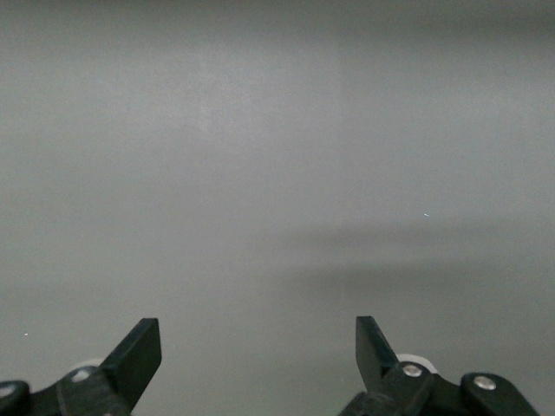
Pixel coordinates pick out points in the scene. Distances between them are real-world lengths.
Now find how far the point at 423,385 is from the point at 345,55. 502 mm
From where the camera stands, is the point at 354,376 or the point at 345,55 closer? the point at 345,55
I'd like the distance from the camera to the point at 50,31. 512 mm
The point at 381,380 or the point at 294,212, which one's closer? the point at 381,380
I'd like to know the distance between the point at 125,145 and the point at 50,31. 200 mm
What's the difference between how far the point at 125,145 is and how far the point at 423,385 is from the camera? 441 mm
